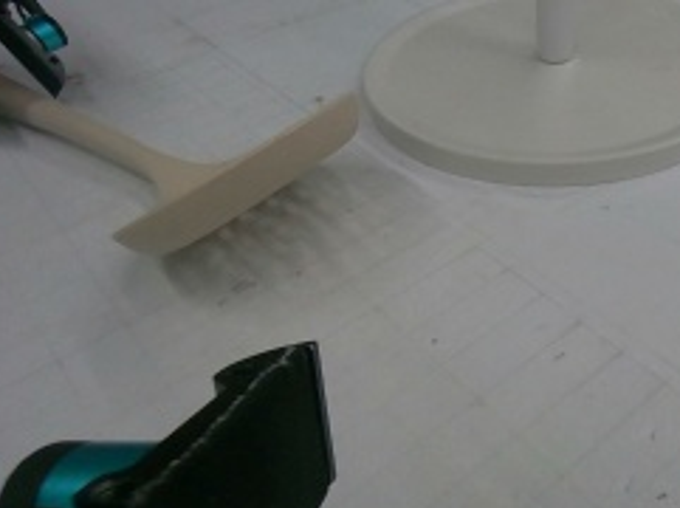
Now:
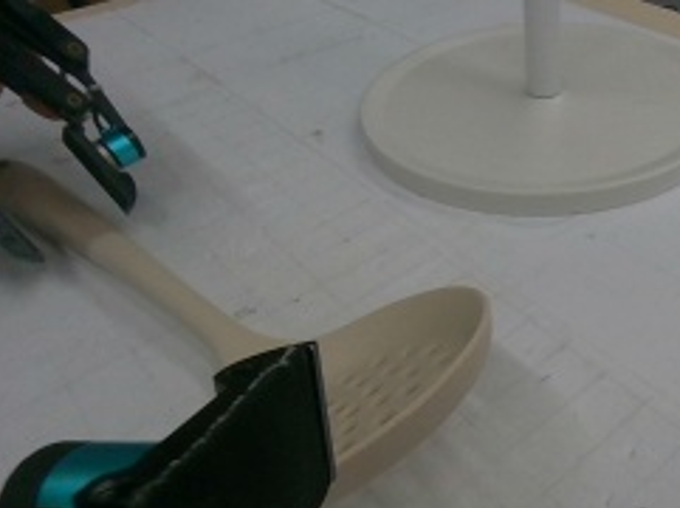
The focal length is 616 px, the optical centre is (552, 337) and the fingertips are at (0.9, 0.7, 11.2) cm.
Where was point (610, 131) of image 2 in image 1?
[626, 98]
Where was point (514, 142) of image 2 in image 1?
[525, 109]
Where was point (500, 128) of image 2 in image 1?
[510, 95]
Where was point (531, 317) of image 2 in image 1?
[544, 292]
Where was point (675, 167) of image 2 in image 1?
out of view
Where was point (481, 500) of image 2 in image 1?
[492, 485]
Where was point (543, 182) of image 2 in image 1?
[555, 151]
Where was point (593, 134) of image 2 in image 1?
[608, 101]
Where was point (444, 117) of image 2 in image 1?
[451, 82]
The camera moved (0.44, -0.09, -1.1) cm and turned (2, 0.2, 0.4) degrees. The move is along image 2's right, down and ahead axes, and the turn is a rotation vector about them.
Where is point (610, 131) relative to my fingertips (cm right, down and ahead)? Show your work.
In image 1: (626, 98)
Lens distortion: small, but there's too little parallax to triangulate reliably
Depth ≈ 31.8 cm
Right of the camera = (x − centre x) × depth / focal length = (610 − 552) × 31.8 / 616 = 3.0 cm
Down from the camera = (y − centre y) × depth / focal length = (131 − 337) × 31.8 / 616 = -10.6 cm
From the fingertips = (right, down, depth) − fingertips = (3.0, -10.6, 31.8) − (0.9, 0.7, 11.2) = (2.1, -11.3, 20.6) cm
Between the fingers? no
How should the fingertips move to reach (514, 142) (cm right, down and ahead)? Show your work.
In image 1: (525, 109)
Lens distortion: small
Without the rotation = (525, 109) rotated by (-2, -0.2, -0.4) degrees = (522, 133)
Parallax in y = 133 − 142 = -9 px, too small to triangulate
Depth ≈ 31.2 cm
Right of the camera = (x − centre x) × depth / focal length = (514 − 552) × 31.2 / 616 = -1.9 cm
Down from the camera = (y − centre y) × depth / focal length = (142 − 337) × 31.2 / 616 = -9.9 cm
From the fingertips = (right, down, depth) − fingertips = (-1.9, -9.9, 31.2) − (0.9, 0.7, 11.2) = (-2.8, -10.6, 20.0) cm
Between the fingers? no
